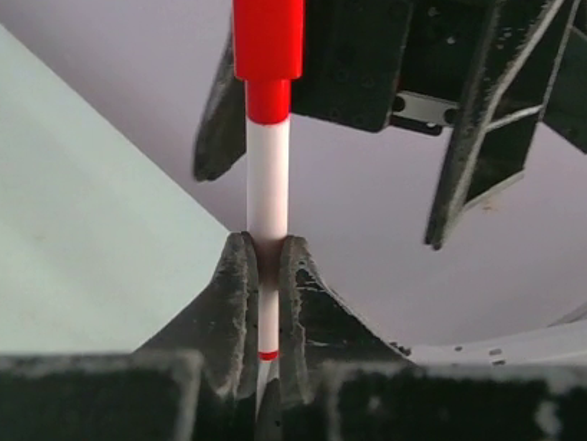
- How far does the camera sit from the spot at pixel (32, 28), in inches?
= 26.5
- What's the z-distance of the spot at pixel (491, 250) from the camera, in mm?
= 737
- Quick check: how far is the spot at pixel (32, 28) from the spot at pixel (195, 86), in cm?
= 19.6
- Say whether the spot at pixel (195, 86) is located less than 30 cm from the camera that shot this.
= Nope
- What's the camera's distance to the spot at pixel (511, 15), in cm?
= 16.8
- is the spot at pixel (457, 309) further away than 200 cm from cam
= Nope
